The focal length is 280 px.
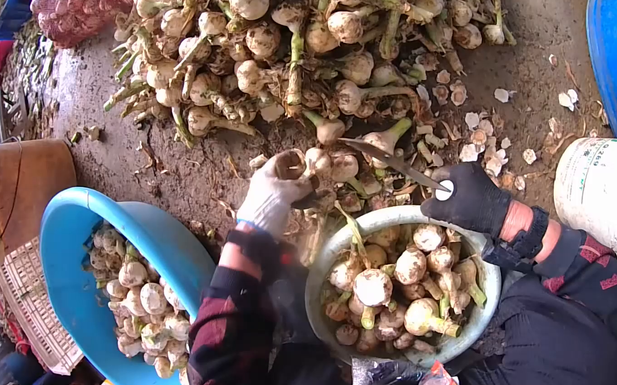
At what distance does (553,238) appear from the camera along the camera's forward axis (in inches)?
8.22

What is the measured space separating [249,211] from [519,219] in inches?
12.73

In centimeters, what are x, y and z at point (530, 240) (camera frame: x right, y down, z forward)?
(23.5, 4.9, 22.4)

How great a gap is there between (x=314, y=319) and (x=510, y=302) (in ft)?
1.034

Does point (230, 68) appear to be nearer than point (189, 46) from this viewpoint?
No

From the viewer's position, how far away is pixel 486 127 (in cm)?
41.8

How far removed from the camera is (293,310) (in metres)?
0.485

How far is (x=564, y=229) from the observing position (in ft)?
0.681

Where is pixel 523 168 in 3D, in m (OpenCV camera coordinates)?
(0.412, -0.053, 0.421)

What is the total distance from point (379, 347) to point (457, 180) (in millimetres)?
345

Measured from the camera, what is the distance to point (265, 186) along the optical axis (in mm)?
366

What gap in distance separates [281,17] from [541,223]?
1.260 feet

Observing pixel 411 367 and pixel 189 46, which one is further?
pixel 411 367

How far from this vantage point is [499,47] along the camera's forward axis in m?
0.386

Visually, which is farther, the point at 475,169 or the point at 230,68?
the point at 230,68

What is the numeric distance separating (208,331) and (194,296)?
3.36 inches

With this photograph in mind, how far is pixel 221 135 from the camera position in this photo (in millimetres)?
499

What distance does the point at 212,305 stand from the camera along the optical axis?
294 millimetres

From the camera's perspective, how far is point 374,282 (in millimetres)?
362

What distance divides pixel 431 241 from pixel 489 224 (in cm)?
14.4

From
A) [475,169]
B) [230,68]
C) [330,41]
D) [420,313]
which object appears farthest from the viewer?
[230,68]

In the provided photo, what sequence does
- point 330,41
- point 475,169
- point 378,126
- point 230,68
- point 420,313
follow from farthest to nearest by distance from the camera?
point 378,126 → point 230,68 → point 420,313 → point 330,41 → point 475,169

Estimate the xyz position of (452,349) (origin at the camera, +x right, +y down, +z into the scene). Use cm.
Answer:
(26.1, 29.3, 40.7)
